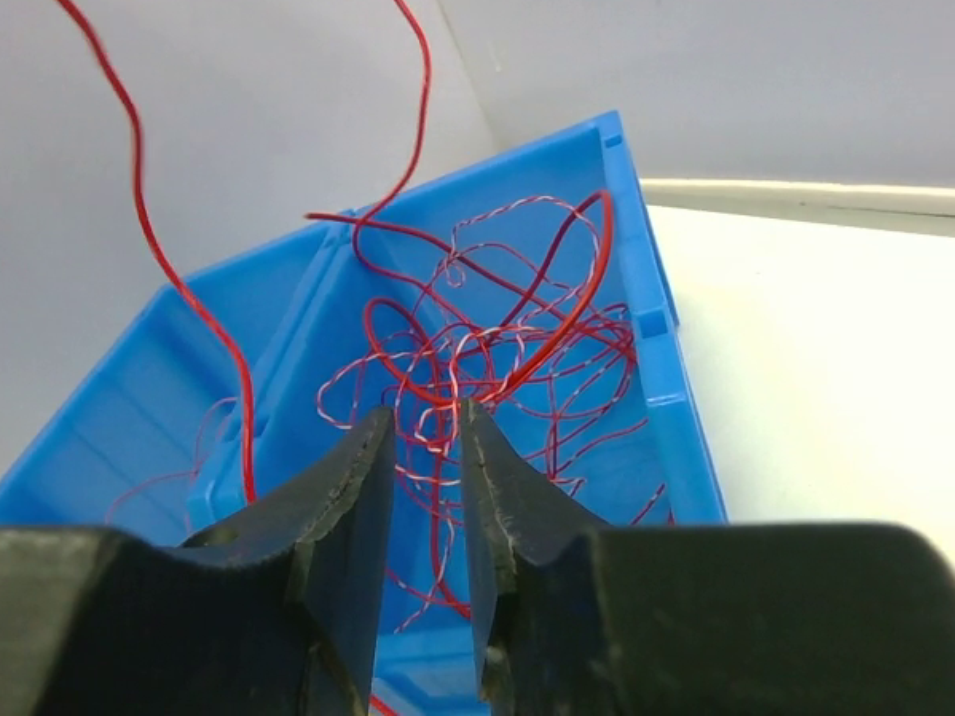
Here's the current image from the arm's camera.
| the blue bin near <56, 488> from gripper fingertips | 247 mm |
